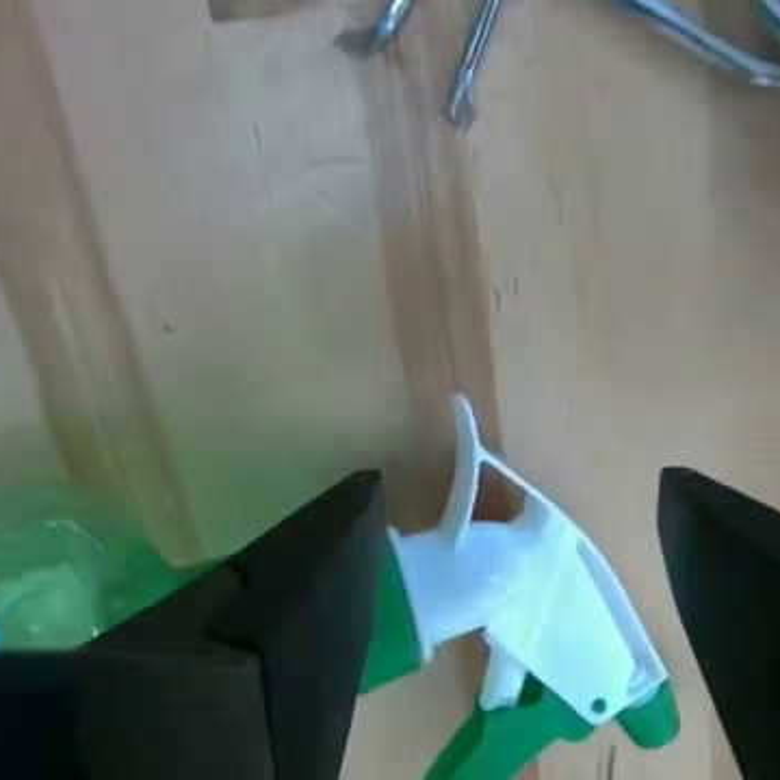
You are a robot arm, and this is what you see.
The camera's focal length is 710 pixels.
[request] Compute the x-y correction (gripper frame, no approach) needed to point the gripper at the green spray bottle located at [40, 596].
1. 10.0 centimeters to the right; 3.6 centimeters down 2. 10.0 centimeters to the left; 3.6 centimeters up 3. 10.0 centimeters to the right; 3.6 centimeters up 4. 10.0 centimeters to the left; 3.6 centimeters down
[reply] 4
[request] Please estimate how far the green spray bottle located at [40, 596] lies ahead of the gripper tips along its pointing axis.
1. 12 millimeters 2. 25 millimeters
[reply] 2
